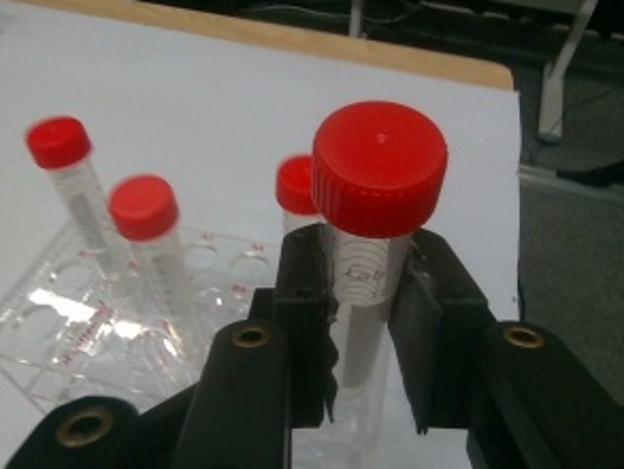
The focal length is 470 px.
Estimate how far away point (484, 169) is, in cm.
36.3
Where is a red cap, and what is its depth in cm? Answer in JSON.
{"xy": [380, 152], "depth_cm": 6.3}
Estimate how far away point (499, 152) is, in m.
0.38
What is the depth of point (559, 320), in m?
0.99
